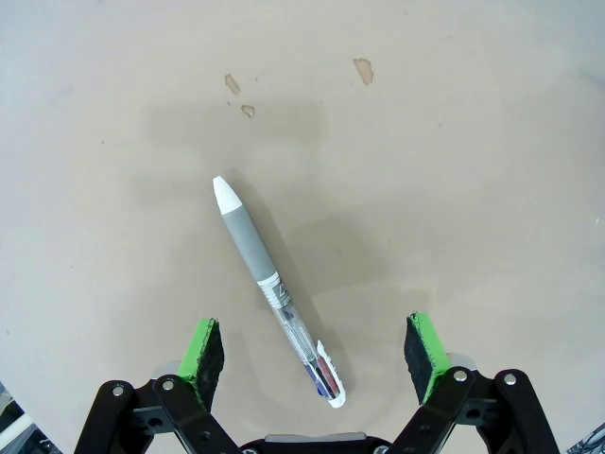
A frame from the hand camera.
Operator: Checking: how far is the spot at <21, 106> from my camera right now, in millimetres? Just the number.
Robot: 136
Operator: How far does the camera sit from the spot at <83, 13>, in millimetres? Just the number.
Robot: 125
Operator: Out of the spot at <233, 58> and the spot at <253, 374>, which is closer in?
Robot: spot at <233, 58>
Operator: Estimate the true distance between the spot at <253, 374> and the spot at <21, 106>. In millimetres, please. Just the number.
Robot: 203
Operator: whats closer to the camera the spot at <313, 152> or the spot at <575, 385>
Robot: spot at <313, 152>
